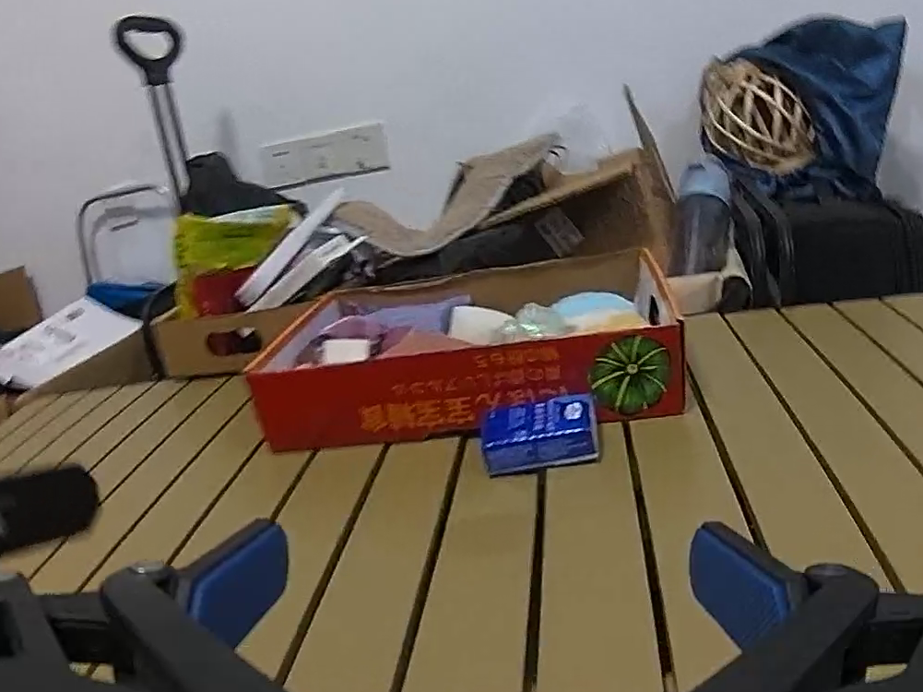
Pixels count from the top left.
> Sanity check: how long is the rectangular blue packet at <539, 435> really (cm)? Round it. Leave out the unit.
8
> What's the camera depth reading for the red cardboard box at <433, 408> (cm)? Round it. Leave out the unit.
50
